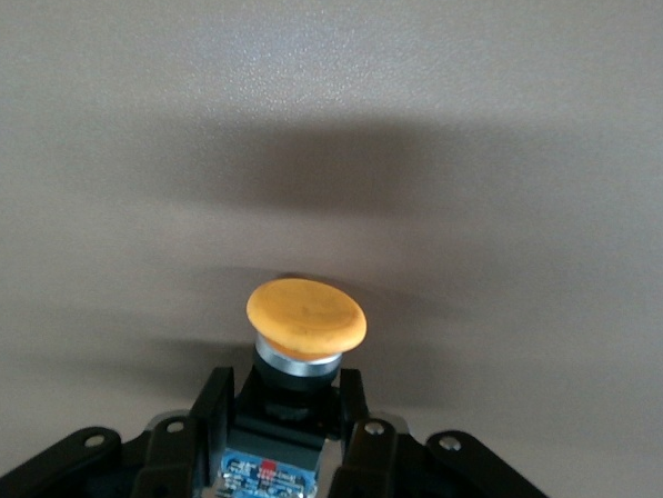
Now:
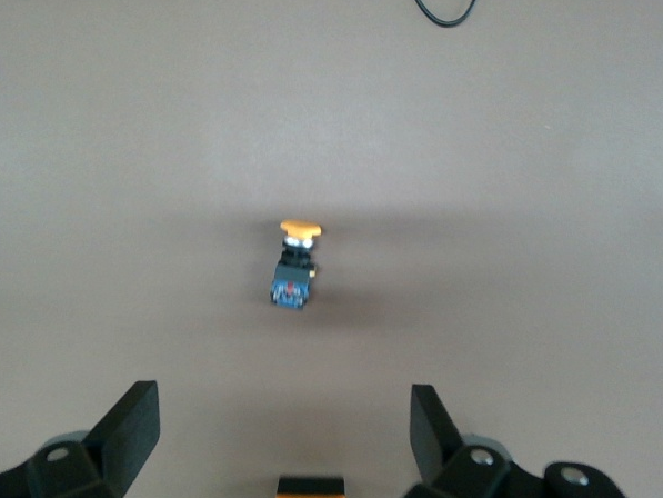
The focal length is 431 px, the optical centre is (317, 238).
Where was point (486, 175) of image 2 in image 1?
out of view
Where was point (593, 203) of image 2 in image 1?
out of view
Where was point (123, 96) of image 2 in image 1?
out of view
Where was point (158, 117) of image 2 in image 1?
out of view
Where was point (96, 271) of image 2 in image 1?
out of view
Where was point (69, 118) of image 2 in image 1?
out of view
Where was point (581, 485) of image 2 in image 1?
on the gripper
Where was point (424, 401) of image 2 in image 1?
on the gripper
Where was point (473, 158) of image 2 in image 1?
out of view
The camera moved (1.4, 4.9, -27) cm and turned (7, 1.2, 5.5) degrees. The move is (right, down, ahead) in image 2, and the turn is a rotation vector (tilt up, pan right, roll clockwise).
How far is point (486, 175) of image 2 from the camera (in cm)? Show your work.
Match in image 1: out of view, so can't triangulate
Estimated depth ≈ 41.5 cm
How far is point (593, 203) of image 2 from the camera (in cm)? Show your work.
Match in image 1: out of view, so can't triangulate
Estimated depth ≈ 41.6 cm
